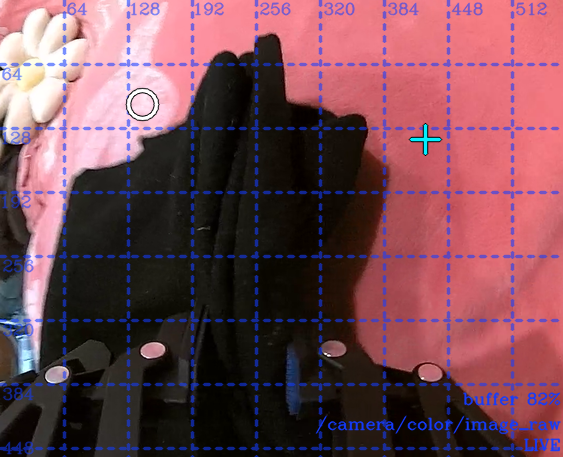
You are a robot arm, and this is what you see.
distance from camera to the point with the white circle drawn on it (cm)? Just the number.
27.1
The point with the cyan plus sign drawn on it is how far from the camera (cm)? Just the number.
13.3
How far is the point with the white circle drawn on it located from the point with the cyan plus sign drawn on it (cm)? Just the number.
25.5
